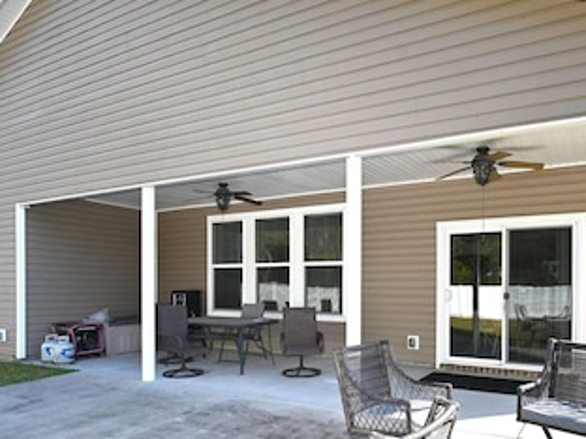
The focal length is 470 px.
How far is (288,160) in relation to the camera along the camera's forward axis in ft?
18.1

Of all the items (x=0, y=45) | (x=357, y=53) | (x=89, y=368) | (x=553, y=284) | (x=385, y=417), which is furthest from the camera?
(x=0, y=45)

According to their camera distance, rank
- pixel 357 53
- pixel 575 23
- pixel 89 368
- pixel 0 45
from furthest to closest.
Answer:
pixel 0 45 → pixel 89 368 → pixel 357 53 → pixel 575 23

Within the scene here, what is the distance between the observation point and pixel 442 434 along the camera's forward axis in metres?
1.87

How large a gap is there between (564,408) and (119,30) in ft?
24.3

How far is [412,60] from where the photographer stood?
4.83 meters

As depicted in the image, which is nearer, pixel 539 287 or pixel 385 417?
pixel 385 417

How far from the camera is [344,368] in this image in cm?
340

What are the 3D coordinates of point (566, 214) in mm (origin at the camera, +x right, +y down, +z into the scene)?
(3671, -39, 6140)

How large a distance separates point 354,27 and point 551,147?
263 centimetres

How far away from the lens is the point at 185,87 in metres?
6.56

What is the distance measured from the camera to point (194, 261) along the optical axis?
32.5ft

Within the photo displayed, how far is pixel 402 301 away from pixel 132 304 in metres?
6.01

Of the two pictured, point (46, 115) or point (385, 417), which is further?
point (46, 115)

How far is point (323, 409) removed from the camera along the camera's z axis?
4.92 m

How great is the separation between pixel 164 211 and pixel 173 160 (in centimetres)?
405

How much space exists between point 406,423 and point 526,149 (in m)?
3.88

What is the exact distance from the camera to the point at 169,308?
6962 mm

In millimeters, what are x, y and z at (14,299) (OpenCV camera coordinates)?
(-4821, 1466, 8586)

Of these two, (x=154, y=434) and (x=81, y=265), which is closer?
(x=154, y=434)

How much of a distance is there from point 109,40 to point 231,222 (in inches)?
140

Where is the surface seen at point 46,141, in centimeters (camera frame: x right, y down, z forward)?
(-394, -117, 827)

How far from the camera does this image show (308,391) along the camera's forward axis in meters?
5.74
